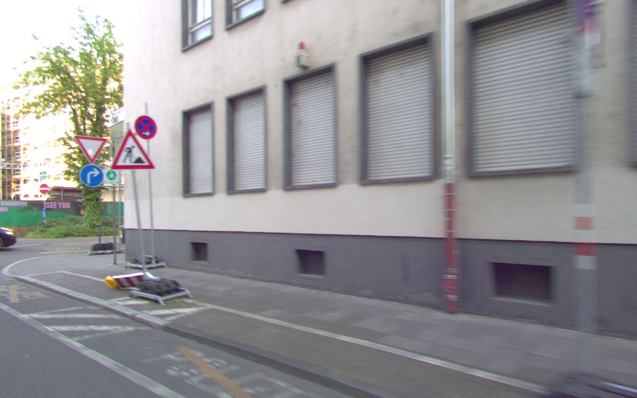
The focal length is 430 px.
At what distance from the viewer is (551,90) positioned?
505 cm

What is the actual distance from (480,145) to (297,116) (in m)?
3.62

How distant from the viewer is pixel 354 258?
6.91 meters

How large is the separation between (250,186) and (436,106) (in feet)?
14.2

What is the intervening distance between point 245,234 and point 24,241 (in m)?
18.5

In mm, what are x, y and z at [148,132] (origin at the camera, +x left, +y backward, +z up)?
(4175, -10775, 1587)

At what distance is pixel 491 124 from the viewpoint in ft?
18.2

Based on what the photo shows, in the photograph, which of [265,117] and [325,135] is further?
[265,117]

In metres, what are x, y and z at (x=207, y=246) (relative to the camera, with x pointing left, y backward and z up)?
(2.59, -10.14, -1.09)

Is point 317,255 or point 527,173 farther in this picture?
point 317,255

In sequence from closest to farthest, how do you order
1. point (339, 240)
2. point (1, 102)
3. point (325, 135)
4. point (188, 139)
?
point (339, 240) < point (325, 135) < point (188, 139) < point (1, 102)

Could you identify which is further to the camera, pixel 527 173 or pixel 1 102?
pixel 1 102

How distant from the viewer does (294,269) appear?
7877 millimetres

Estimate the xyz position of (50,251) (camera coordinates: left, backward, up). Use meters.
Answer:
(10.98, -18.08, -2.10)

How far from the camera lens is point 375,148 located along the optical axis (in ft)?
22.4

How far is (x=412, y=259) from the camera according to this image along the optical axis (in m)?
6.14

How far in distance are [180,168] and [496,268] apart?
7888mm

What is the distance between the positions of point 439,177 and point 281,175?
3276mm

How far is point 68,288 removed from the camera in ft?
29.2

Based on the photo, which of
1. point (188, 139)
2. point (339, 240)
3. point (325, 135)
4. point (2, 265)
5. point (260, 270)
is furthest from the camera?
point (2, 265)

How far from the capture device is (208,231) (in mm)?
9753

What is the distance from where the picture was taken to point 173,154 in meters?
10.9

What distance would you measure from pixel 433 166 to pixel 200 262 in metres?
6.37
